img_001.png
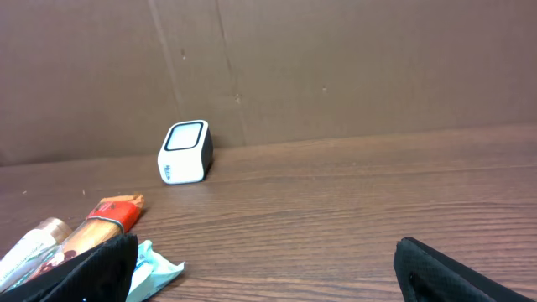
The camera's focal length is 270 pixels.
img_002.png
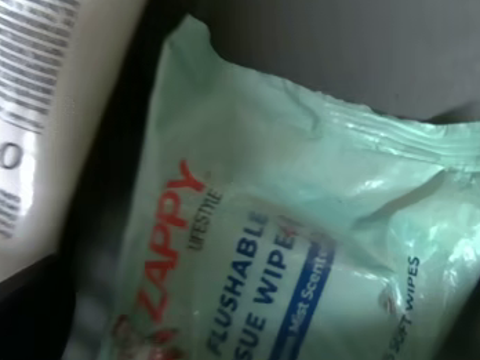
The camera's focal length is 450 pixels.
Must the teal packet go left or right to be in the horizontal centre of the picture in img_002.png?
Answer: Left.
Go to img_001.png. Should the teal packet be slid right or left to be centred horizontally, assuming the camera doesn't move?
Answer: Right.
